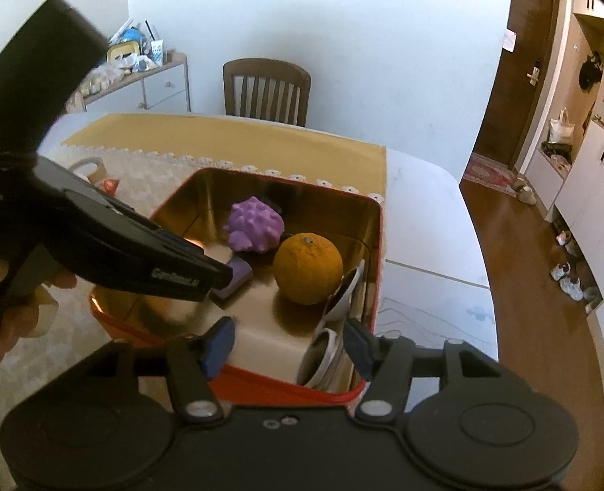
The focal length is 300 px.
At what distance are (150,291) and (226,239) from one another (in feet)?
0.628

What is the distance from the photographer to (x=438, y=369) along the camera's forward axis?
0.081 m

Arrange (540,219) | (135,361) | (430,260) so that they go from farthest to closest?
(540,219) → (430,260) → (135,361)

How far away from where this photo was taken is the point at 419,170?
1.461 ft

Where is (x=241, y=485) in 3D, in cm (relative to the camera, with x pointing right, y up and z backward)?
(-0.9, -3.8, -3.5)

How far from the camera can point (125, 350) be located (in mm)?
75

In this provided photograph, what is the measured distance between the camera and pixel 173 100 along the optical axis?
42.80 inches

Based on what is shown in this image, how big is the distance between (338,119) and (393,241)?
3.163ft

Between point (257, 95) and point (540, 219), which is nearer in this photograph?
point (257, 95)

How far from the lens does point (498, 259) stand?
1441 millimetres

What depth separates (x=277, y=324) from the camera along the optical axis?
227mm

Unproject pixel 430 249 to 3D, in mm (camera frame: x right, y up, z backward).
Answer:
(147, -4, -314)

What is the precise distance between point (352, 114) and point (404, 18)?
463mm

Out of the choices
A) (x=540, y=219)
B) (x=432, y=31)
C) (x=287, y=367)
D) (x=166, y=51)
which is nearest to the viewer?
(x=287, y=367)

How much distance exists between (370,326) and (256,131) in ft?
1.374

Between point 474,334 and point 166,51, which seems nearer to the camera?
point 474,334

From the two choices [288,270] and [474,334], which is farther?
[474,334]

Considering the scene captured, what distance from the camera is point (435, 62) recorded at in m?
0.862

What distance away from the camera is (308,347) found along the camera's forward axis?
20.9cm

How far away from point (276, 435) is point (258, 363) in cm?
16.3

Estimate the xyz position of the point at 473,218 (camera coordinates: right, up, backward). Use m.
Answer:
(1.120, 0.183, -1.695)

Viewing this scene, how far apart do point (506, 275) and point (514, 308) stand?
230 millimetres

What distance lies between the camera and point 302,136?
48.0 cm
